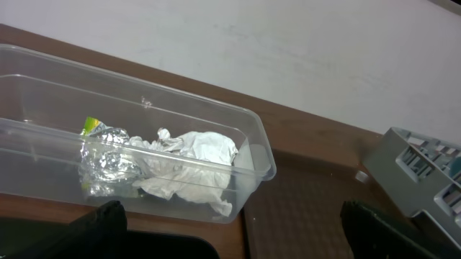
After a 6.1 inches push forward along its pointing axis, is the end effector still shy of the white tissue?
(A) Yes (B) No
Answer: (A)
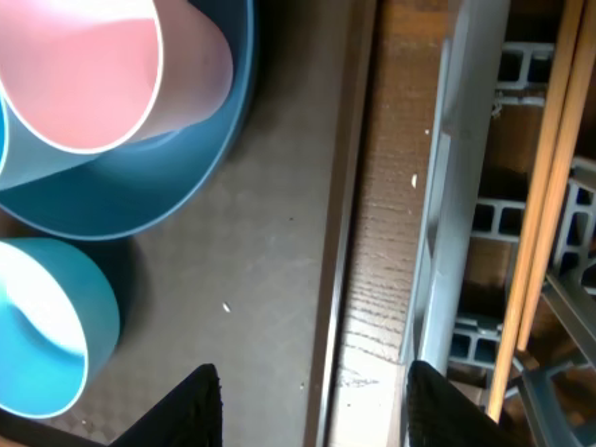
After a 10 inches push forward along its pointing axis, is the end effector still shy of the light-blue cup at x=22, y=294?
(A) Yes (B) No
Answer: (B)
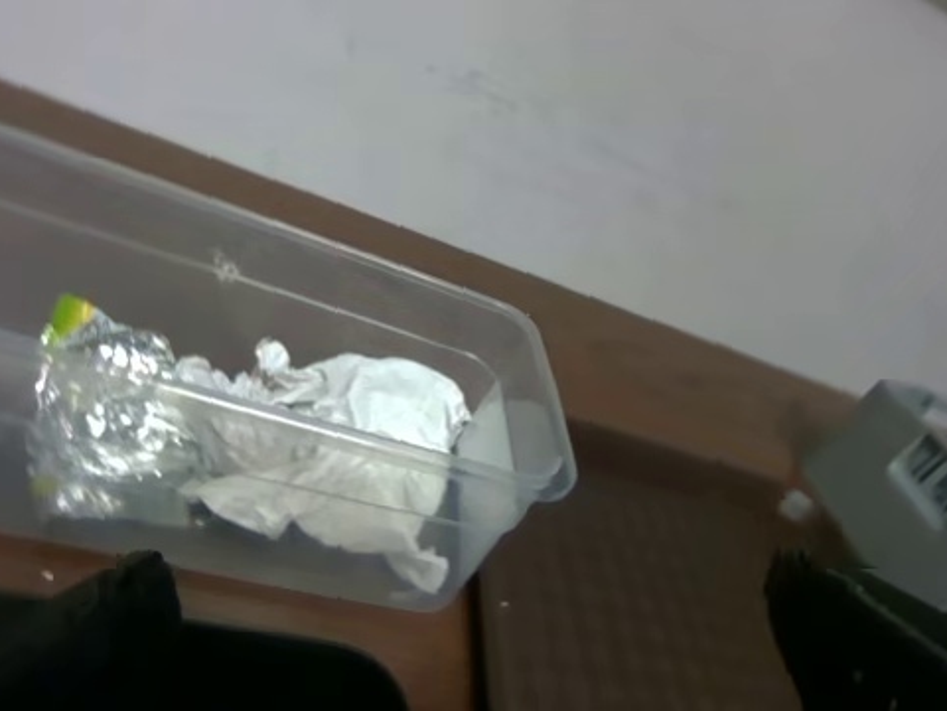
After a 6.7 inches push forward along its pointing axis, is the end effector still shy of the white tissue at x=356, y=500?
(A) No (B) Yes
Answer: (A)
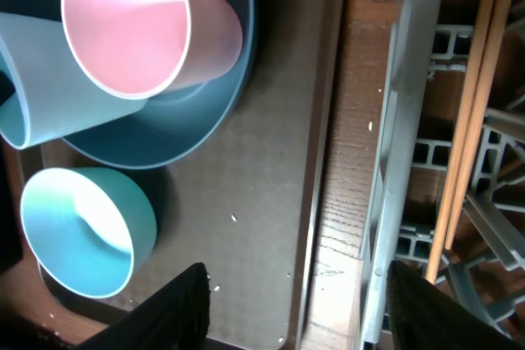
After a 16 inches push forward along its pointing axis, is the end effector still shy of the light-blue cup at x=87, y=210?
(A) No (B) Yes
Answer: (A)
